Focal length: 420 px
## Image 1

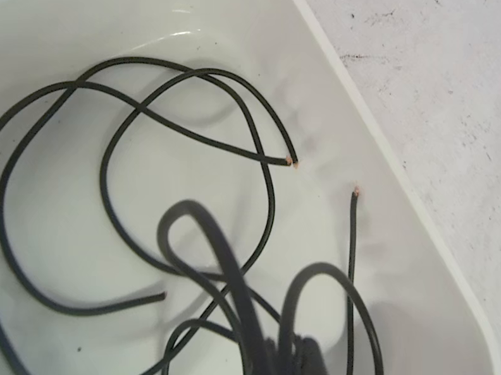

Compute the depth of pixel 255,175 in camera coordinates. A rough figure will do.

23 centimetres

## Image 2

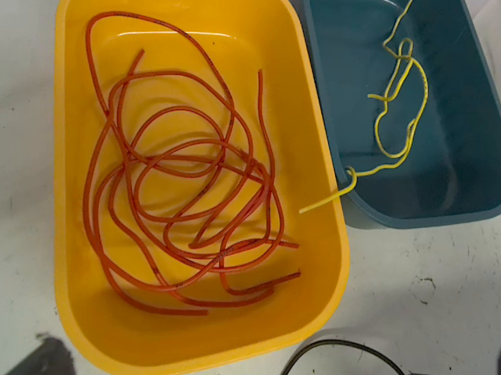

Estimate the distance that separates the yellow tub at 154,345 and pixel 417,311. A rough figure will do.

20 centimetres

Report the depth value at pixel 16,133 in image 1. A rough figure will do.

20 centimetres

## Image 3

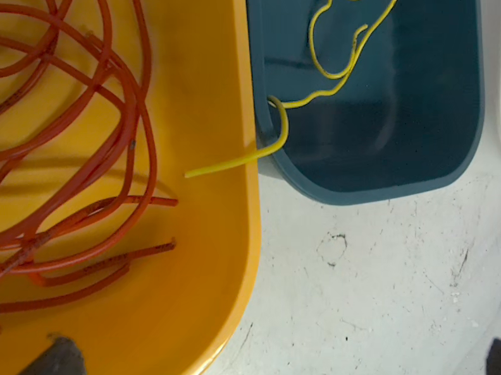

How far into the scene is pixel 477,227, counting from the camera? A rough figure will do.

36 centimetres

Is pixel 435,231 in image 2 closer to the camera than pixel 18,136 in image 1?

nope

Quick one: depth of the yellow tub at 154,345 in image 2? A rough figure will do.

26 centimetres

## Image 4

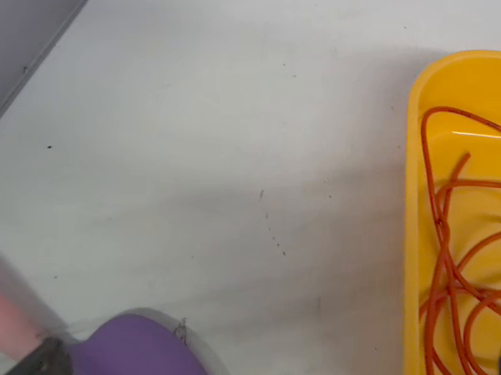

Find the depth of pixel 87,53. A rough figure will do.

35 centimetres

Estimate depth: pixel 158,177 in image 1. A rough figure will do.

22 centimetres

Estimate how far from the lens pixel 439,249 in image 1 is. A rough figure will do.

18 centimetres

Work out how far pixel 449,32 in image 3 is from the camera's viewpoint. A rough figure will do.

26 centimetres

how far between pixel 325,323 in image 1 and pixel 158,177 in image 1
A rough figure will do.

11 centimetres

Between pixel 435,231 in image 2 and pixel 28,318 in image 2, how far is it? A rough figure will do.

31 centimetres

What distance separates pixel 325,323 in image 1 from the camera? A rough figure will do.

23 centimetres

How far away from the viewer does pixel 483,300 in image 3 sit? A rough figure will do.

37 centimetres

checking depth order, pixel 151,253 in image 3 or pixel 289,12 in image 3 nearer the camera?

pixel 151,253 in image 3

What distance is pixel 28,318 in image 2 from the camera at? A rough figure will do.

28 centimetres

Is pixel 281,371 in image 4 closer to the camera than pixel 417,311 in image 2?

yep

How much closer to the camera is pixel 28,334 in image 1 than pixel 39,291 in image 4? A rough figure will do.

7 centimetres

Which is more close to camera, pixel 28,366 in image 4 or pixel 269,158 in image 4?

pixel 28,366 in image 4

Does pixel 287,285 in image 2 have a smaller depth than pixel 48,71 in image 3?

nope

